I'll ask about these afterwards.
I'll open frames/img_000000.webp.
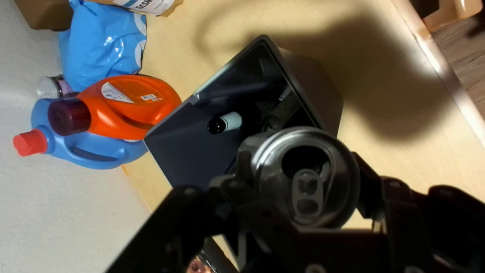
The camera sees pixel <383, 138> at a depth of 59.1 centimeters.
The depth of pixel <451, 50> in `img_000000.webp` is 115.3 centimeters.
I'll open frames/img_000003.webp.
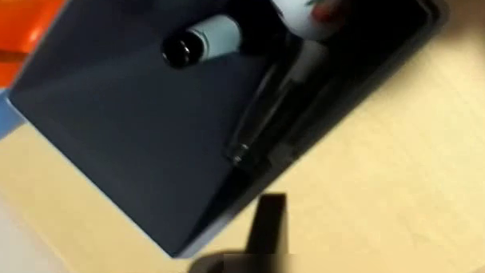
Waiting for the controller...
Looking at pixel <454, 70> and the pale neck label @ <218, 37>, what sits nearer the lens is the pale neck label @ <218, 37>.
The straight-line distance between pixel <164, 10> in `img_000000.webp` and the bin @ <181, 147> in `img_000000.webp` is 44.8 centimeters.
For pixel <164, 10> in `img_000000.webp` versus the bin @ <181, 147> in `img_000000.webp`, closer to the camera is the bin @ <181, 147> in `img_000000.webp`.
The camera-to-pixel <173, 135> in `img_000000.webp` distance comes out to 42.4 centimeters.
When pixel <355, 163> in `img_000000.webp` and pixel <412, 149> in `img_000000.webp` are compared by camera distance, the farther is pixel <412, 149> in `img_000000.webp`.
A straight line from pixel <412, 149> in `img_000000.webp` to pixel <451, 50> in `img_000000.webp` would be 86.1 centimeters long.
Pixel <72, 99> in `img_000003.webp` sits 40.0 centimeters from the camera.
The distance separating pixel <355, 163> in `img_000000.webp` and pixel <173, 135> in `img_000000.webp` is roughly 32.7 centimeters.
